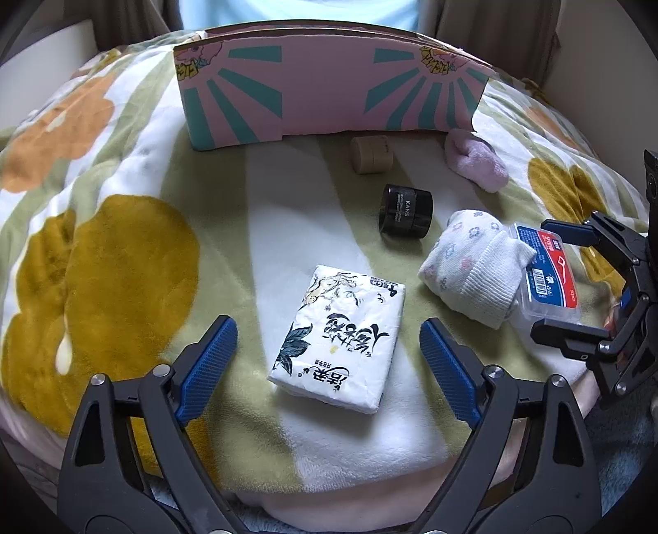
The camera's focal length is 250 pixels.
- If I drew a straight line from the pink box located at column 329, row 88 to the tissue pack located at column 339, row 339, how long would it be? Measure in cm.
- 19.1cm.
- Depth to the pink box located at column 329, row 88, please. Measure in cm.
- 18.2cm.
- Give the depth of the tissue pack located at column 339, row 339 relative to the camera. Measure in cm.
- 10.1cm.
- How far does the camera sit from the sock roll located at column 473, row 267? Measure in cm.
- 11.5cm.
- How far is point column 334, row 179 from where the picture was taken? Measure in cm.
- 20.0cm.
